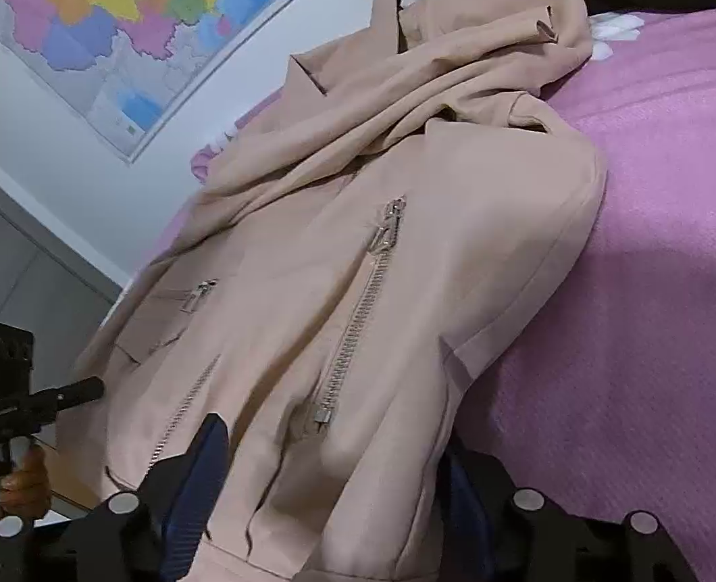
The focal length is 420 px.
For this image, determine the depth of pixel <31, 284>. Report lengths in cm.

Approx. 128 centimetres

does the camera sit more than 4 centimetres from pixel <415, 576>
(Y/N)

Y

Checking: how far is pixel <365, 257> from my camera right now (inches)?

Approx. 8 inches

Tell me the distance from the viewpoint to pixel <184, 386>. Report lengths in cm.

Approx. 23 centimetres

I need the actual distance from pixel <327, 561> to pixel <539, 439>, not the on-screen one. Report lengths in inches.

Approx. 3 inches

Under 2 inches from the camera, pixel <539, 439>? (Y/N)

N

